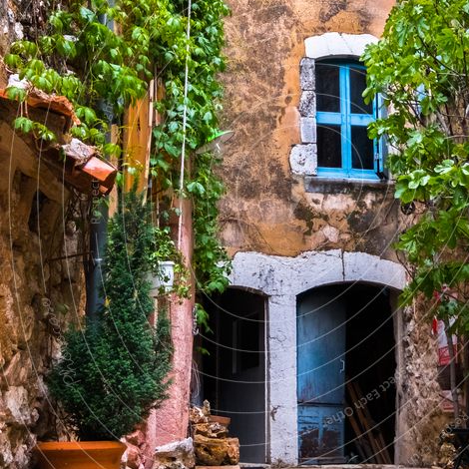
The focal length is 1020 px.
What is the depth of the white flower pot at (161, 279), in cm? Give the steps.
Endpoints: (161, 261), (161, 294)
Real size ~ 21.9 cm
Apparent size = 294 - 261 = 33 px
Distance from the camera = focal length * real size / apparent size = 1020 * 21.9 / 33 = 676.9 cm
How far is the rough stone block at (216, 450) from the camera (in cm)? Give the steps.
Endpoints: (194, 450), (239, 450)
Real size ~ 37.1 cm
Apparent size = 239 - 194 = 45 px
Distance from the camera = focal length * real size / apparent size = 1020 * 37.1 / 45 = 840.9 cm
